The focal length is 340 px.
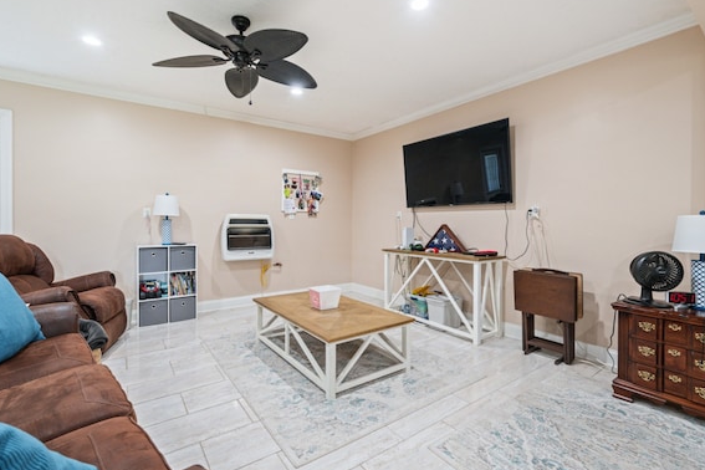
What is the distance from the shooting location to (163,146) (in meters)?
3.96

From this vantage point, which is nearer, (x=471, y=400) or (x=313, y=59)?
(x=471, y=400)

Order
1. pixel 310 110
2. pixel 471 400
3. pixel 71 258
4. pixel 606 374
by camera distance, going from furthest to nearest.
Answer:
pixel 310 110 → pixel 71 258 → pixel 606 374 → pixel 471 400

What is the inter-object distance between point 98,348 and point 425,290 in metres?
3.16

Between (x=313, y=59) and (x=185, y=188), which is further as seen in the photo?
(x=185, y=188)

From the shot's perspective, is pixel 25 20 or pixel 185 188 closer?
pixel 25 20

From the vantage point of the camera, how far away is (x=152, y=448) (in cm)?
110

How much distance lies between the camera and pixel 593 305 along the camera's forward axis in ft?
9.42

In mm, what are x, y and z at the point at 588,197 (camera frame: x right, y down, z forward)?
(2012, -326, 2892)

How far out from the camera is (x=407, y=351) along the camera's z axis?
2.60 m

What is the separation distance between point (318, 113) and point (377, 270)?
2.39 m

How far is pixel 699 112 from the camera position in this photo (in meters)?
2.36

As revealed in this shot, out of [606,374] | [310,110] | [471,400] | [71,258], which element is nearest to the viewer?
[471,400]

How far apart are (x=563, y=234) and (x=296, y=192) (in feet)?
11.1

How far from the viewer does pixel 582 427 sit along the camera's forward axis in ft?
6.50

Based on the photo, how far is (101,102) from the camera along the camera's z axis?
3.60 meters

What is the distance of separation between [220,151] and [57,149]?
1617 mm

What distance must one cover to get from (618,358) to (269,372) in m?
2.44

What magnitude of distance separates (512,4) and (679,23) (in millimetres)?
1266

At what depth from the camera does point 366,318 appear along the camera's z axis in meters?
2.55

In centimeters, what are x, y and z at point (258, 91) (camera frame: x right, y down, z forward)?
(-103, -157, 365)

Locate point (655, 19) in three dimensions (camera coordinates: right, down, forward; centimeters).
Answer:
(214, -153, 237)

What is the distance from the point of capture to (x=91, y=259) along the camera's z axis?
3611mm
